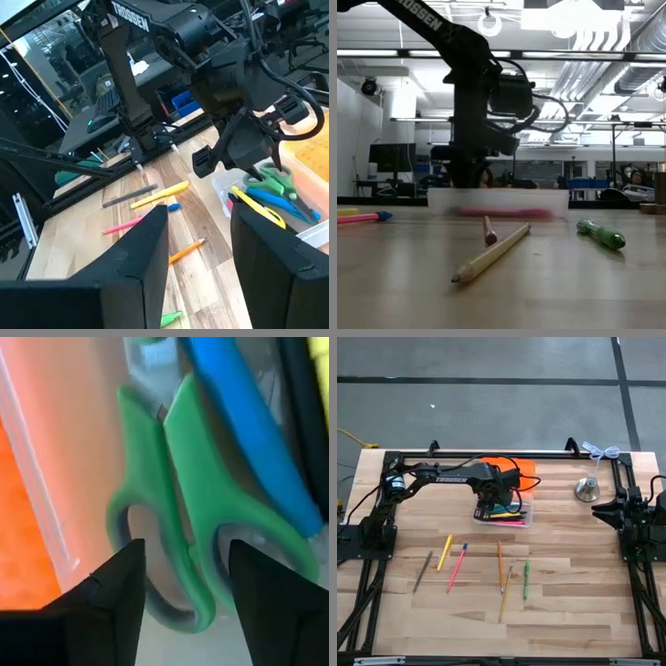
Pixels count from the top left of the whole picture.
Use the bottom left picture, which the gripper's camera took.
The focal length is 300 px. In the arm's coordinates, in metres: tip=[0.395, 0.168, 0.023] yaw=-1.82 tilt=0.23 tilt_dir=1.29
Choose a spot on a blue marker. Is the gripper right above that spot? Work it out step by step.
Blue marker: pixel (251, 437)
Spot straight below the gripper: (192, 555)
Gap right in the image ≈ 0.017 m
Gap up in the image ≈ 0.043 m
Image right, in the arm's axes = (cos(yaw), sin(yaw)) = (cos(-1.82), sin(-1.82)) = (-0.247, -0.969)
Image up, in the arm's axes = (-sin(yaw), cos(yaw)) = (0.969, -0.247)
Move = gap right × image right + gap up × image up = 0.017 × (-0.247, -0.969) + 0.043 × (0.969, -0.247) = (0.037, -0.027) m
Goal = tip + move = (0.395, 0.168) + (0.037, -0.027) = (0.432, 0.141) m
Distance to move = √(0.037² + (-0.027)²) = 0.046 m
Lined up (within 0.02 m)? 0.046 ≥ 0.02, so no
